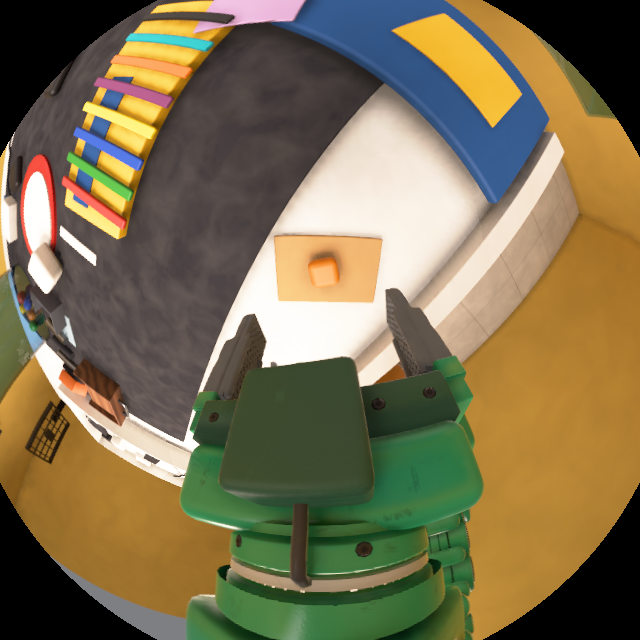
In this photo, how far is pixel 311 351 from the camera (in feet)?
1.12

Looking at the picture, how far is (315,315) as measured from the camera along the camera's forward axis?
0.30 metres

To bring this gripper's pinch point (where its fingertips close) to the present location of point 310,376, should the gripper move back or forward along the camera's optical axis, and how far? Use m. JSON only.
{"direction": "back", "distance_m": 0.106}

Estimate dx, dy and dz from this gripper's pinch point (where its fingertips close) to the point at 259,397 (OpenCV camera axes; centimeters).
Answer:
(-1.6, 2.1, -10.9)

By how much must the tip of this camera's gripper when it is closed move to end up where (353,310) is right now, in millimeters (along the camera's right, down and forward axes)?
(46, -11, 142)

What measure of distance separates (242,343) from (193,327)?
22.8cm

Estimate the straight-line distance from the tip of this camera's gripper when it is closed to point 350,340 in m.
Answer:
0.18

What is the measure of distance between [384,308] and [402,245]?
9.4 centimetres

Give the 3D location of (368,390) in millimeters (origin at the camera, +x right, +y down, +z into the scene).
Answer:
(17, 24, 70)

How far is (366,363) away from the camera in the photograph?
318mm

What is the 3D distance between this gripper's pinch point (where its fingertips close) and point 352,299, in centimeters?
13.6

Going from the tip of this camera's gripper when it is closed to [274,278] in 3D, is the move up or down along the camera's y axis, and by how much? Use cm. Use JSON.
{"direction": "up", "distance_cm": 5.1}

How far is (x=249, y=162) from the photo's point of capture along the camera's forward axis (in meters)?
0.18

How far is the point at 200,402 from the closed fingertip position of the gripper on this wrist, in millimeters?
101

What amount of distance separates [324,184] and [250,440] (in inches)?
9.62

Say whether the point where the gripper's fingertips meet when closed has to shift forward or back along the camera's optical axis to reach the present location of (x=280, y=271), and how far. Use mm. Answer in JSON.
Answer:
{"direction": "forward", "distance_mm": 103}

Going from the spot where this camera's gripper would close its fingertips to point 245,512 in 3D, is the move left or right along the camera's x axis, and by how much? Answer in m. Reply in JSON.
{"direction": "left", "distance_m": 0.022}

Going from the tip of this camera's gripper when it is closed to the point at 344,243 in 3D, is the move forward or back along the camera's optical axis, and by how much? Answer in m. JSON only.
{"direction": "forward", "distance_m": 0.084}

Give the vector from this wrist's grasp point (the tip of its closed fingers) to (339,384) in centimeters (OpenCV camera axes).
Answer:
(0.3, 1.7, -11.0)

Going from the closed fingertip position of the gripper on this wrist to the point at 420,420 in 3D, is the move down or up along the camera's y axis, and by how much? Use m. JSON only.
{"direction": "down", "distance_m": 0.033}
